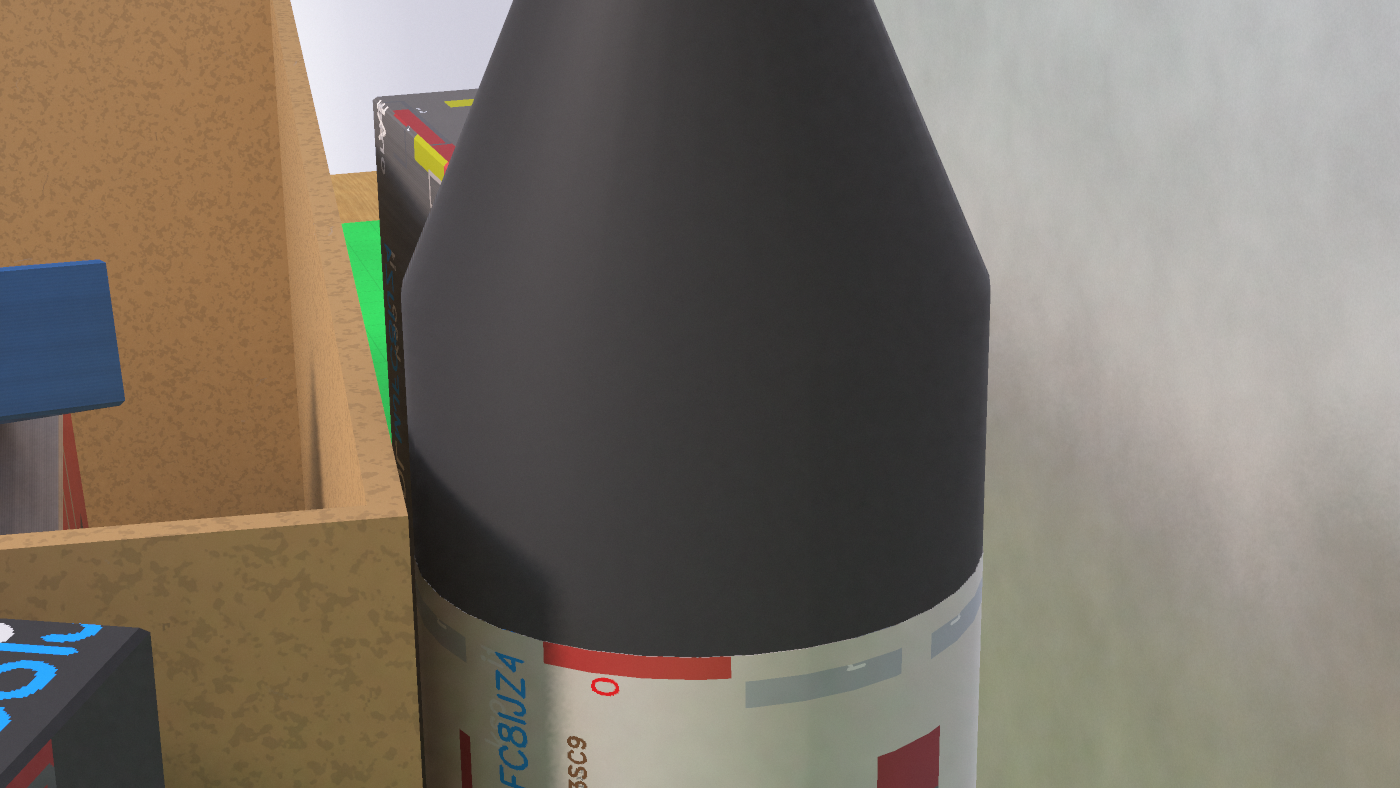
[request] Pick the nearer of the spot at x=44, y=523 and the spot at x=284, y=287. Answer in a sentence.
[reply] Looking at the spot at x=44, y=523 and the spot at x=284, y=287, the camera sits closer to the spot at x=44, y=523.
[request] Find the distance between the spot at x=678, y=274 and the camera. Give it in inches. No need to be exact. Answer in a sentence.
[reply] The spot at x=678, y=274 appears at a camera distance of 11 inches.
[request] depth check: the spot at x=838, y=531 vs the spot at x=139, y=391, which is farther
Answer in a sentence.
[reply] For the spot at x=838, y=531 versus the spot at x=139, y=391, the deeper object is the spot at x=139, y=391.
[request] Looking at this photo, is the spot at x=1313, y=84 or the spot at x=445, y=677 farther from where the picture was taken? Answer in a sentence.
[reply] In this photo, of the spot at x=1313, y=84 and the spot at x=445, y=677, the more distant one is the spot at x=1313, y=84.
[request] Taking depth into account, what's the distance between the spot at x=1313, y=84 and the spot at x=44, y=523 (inches)? No need to be exact. Answer in a sentence.
[reply] Taking depth into account, the spot at x=1313, y=84 and the spot at x=44, y=523 are 15 inches apart.
[request] how far apart the spot at x=139, y=391 and the spot at x=445, y=677
Give it in inches. No need to be exact. Answer in a sentence.
[reply] A string stretched from the spot at x=139, y=391 to the spot at x=445, y=677 would measure 15 inches.
